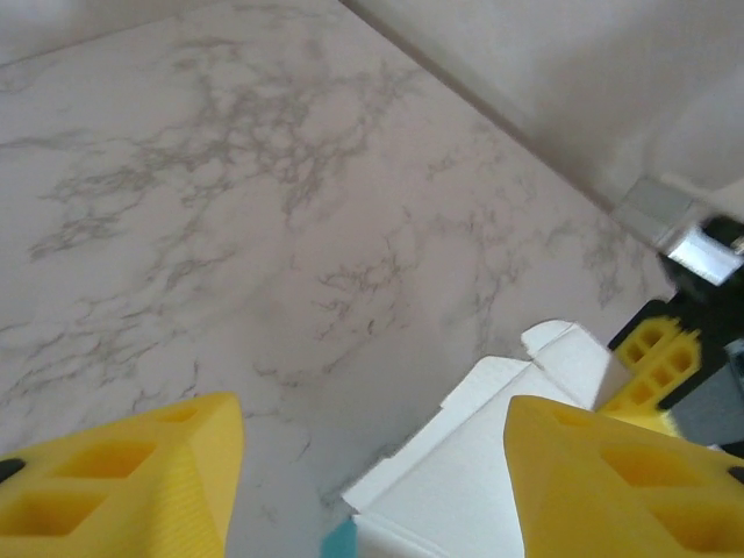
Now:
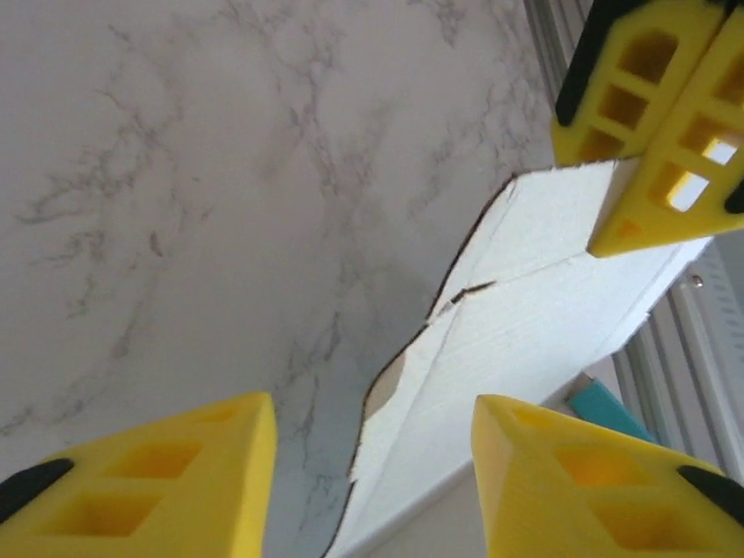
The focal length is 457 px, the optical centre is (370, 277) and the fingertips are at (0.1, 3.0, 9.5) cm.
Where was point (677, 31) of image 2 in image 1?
[664, 331]
